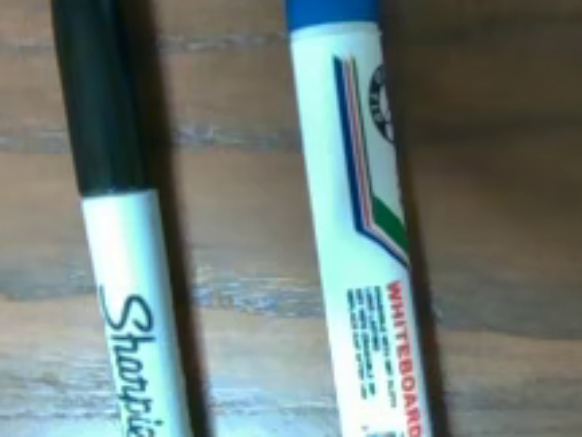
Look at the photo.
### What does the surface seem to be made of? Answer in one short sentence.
It seems to be made of wood or a wood-look material.

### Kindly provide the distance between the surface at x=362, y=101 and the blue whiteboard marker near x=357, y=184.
1.3 cm or so.

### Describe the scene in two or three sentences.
Two pens lie side by side on a brown, wood-grained surface. The left one is a Sharpie with a black cap and a white barrel. The right one is a whiteboard marker with a blue top and a white barrel with colored stripes and red lettering.

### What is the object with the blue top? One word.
Marker

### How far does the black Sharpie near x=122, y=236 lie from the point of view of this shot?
Roughly 15.1 cm from the viewpoint.

